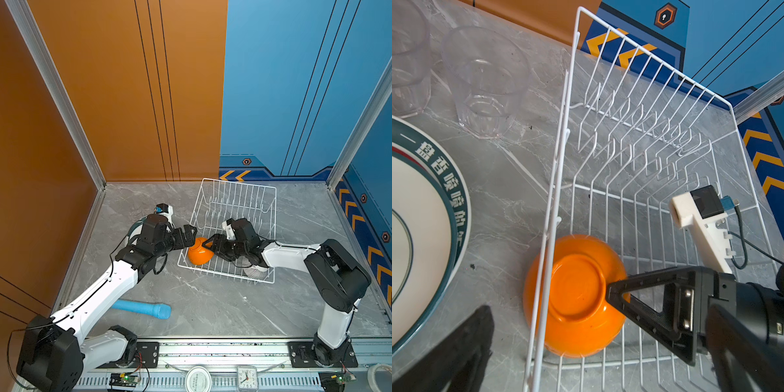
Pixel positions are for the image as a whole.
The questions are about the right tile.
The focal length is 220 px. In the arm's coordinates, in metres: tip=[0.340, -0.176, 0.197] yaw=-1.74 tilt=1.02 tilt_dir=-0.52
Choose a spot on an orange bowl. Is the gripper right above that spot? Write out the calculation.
Orange bowl: pixel (577, 294)
Where the gripper would land: (547, 316)
Error right in the image ≈ 0.040 m
Error up in the image ≈ 0.016 m
Image right, in the arm's axes = (cos(yaw), sin(yaw)) = (cos(-1.74), sin(-1.74)) = (-0.168, -0.986)
Image up, in the arm's axes = (-sin(yaw), cos(yaw)) = (0.986, -0.168)
Move = error right · image right + error up · image up = 0.040 · (-0.168, -0.986) + 0.016 · (0.986, -0.168) = (0.009, -0.042) m
Target = tip + move = (0.340, -0.176) + (0.009, -0.042) = (0.349, -0.218) m
Distance to move = √(0.009² + (-0.042)²) = 0.043 m
Lined up (within 0.02 m)? 0.043 ≥ 0.02, so no
